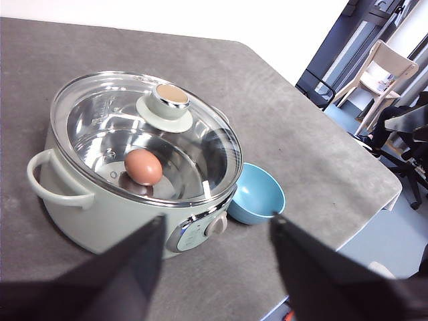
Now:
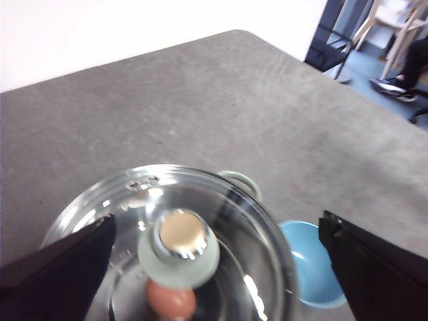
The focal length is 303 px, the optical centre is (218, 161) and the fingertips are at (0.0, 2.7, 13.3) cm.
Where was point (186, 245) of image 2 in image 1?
[172, 101]
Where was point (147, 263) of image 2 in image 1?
[142, 111]
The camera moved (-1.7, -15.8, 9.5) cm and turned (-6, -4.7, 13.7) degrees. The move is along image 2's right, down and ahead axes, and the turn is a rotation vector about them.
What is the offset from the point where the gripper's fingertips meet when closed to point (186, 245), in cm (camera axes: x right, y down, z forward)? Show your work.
Match in image 1: (172, 101)
Lens distortion: small
Without the rotation = (172, 101) rotated by (6, 4.7, -13.7) degrees = (179, 78)
Parallax in y = 78 - 245 = -167 px
Pixels from centre = 78 - 161 = -83 px
Depth = (focal length * move down - pixels from centre * move ahead) / parallax = (303 * (-15.8) - (-83) * 9.5) / (-167) = (-4787.4 - (-788.5)) / (-167) = -3998.9 / (-167) = 23.9 cm
Right of the camera = (x - centre x) * depth / focal length = (186 - 218) * 23.9 / 303 = -2.5 cm
Down from the camera = (y - centre y) * depth / focal length = (245 - 161) * 23.9 / 303 = 6.6 cm
From the fingertips = (right, down, depth) - fingertips = (-2.5, 6.6, 23.9) - (0.0, 2.7, 13.3) = (-2.5, 3.9, 10.6) cm
Between the fingers? no
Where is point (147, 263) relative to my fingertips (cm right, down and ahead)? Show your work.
Match in image 1: (142, 111)
Lens distortion: small
Without the rotation = (142, 111) rotated by (6, 4.7, -13.7) degrees = (153, 96)
Parallax in y = 96 - 263 = -167 px
Pixels from centre = 96 - 161 = -65 px
Depth = (focal length * move down - pixels from centre * move ahead) / parallax = (303 * (-15.8) - (-65) * 9.5) / (-167) = (-4787.4 - (-617.5)) / (-167) = -4169.9 / (-167) = 25.0 cm
Right of the camera = (x - centre x) * depth / focal length = (147 - 218) * 25.0 / 303 = -5.9 cm
Down from the camera = (y - centre y) * depth / focal length = (263 - 161) * 25.0 / 303 = 8.4 cm
From the fingertips = (right, down, depth) - fingertips = (-5.9, 8.4, 25.0) - (0.0, 2.7, 13.3) = (-5.9, 5.7, 11.7) cm
Between the fingers? no
